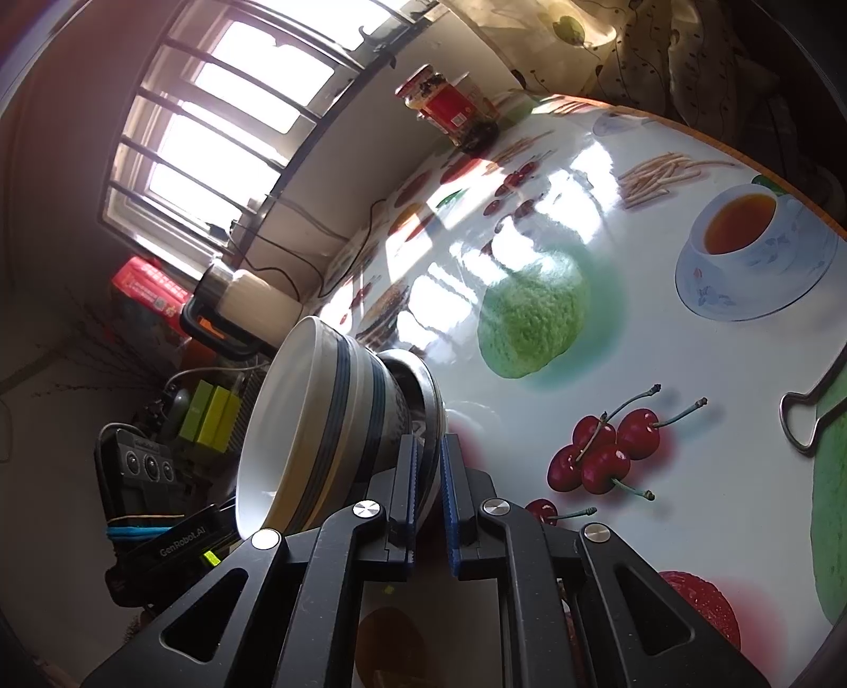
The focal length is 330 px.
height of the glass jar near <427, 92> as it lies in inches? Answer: 4.7
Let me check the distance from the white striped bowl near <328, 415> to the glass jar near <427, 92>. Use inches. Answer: 15.5
